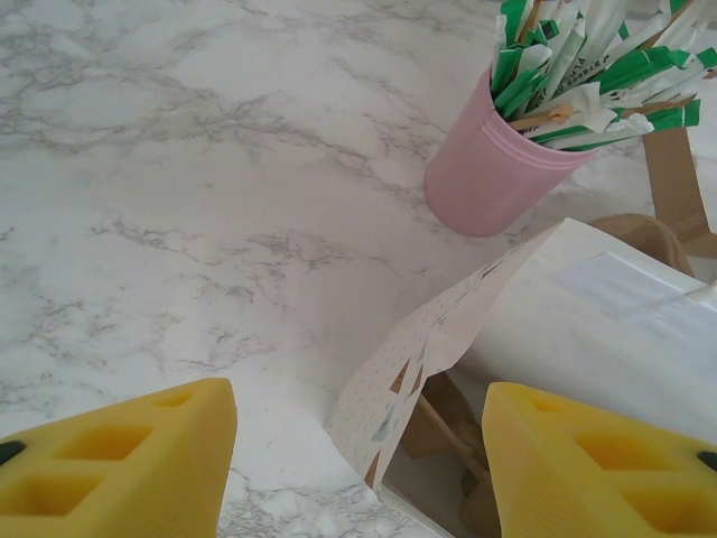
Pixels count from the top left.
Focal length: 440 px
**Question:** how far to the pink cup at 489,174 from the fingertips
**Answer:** Around 0.292 m

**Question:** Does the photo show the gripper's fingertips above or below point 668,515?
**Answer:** Above

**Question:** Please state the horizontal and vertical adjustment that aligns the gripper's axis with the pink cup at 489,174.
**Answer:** 0.099 m right and 0.032 m down

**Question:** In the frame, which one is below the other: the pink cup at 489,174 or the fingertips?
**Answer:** The fingertips

